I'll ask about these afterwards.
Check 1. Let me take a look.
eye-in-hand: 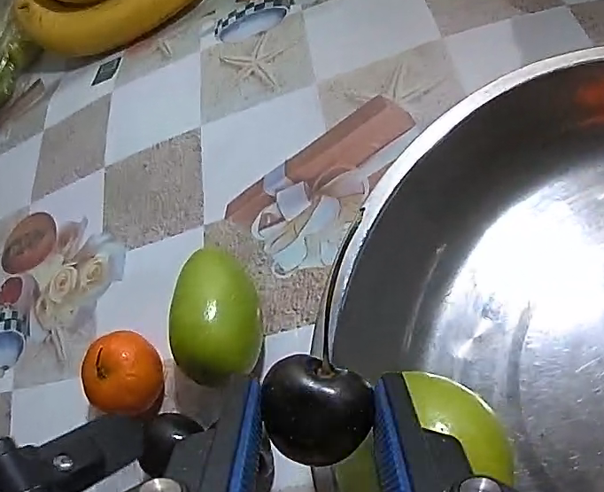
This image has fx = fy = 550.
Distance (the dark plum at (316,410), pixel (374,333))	7 cm.
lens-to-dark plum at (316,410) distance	11 cm.
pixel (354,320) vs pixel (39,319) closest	Pixel (354,320).
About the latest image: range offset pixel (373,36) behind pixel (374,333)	8 cm.
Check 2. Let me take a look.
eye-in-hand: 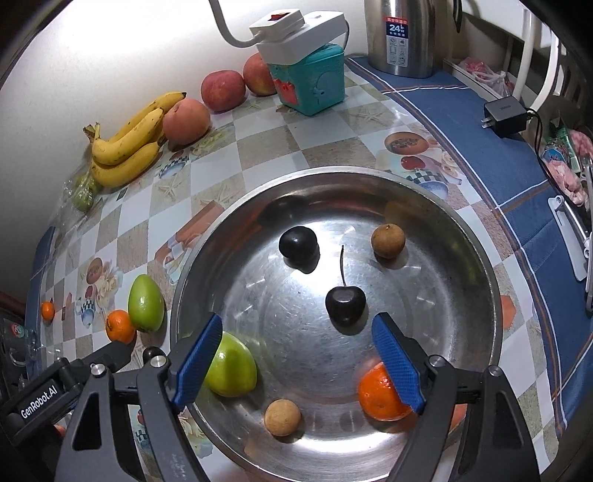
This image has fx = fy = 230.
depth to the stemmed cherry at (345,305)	14 cm.
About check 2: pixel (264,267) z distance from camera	18 cm.
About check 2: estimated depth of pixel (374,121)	23 cm.
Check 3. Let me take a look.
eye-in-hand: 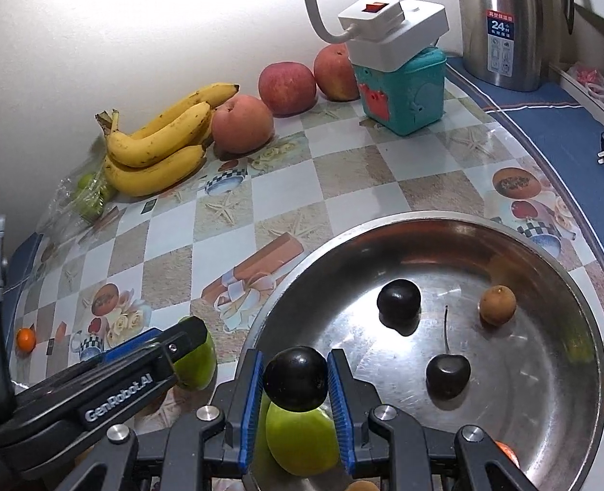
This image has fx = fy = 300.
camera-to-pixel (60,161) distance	42 cm.
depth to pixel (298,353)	11 cm.
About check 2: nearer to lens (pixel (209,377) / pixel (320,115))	Pixel (209,377).
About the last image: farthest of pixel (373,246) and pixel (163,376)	Pixel (373,246).
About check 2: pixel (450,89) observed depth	24 cm.
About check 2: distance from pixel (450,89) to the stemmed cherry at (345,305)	40 cm.
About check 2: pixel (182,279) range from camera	16 cm.
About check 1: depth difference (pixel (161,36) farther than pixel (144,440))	16 cm.
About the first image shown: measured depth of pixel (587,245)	18 cm.
